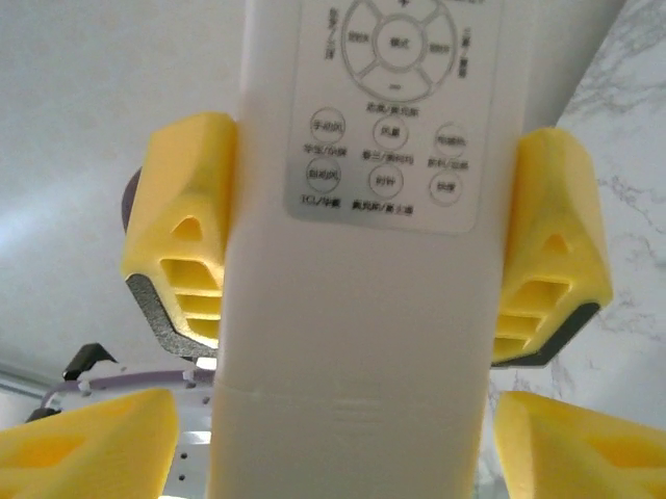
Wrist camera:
Depth reading at the spot at (630, 137)? [centimeters] Use a full sentence.
=> The spot at (630, 137) sits 42.2 centimeters from the camera.
Compare the depth of the spot at (336, 241) and the spot at (595, 105). Which is farther? Use a full sentence.
=> Of the two, the spot at (336, 241) and the spot at (595, 105), the farther is the spot at (595, 105).
Guess how far the spot at (326, 87) is from the lens. [centimeters] Use a full sentence.
=> The camera is separated from the spot at (326, 87) by 6.6 centimeters.
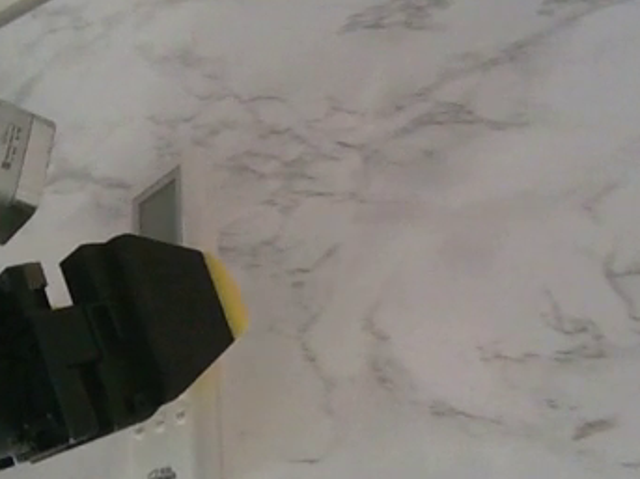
Depth reading at the spot at (486, 23)? [centimeters] Use a full sentence.
=> The spot at (486, 23) sits 35.7 centimeters from the camera.
Compare the depth of the spot at (592, 470) and the spot at (459, 314). Which is farther? Use a full sentence.
=> Of the two, the spot at (592, 470) and the spot at (459, 314), the farther is the spot at (459, 314).
Guess how far the spot at (413, 23) is from the lens. [centimeters] Use a full sentence.
=> The camera is separated from the spot at (413, 23) by 38.7 centimeters.
